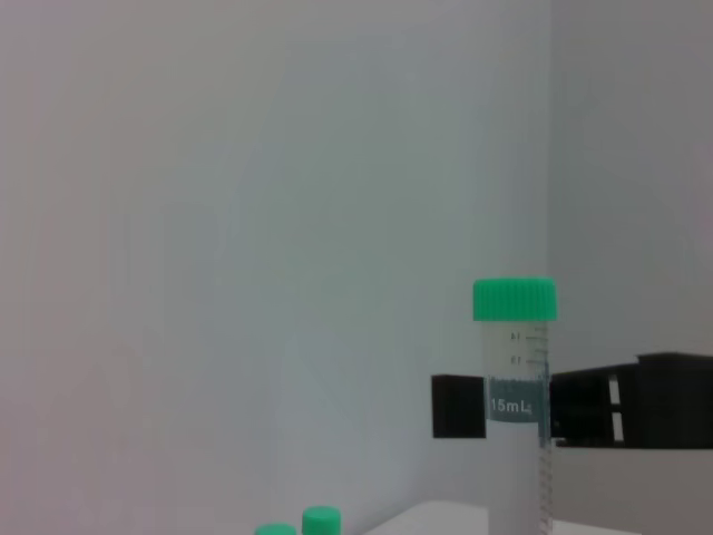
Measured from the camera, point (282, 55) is 55.3 cm away.
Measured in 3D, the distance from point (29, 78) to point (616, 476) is 84.5 cm.
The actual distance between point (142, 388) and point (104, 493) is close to 6.7 cm.
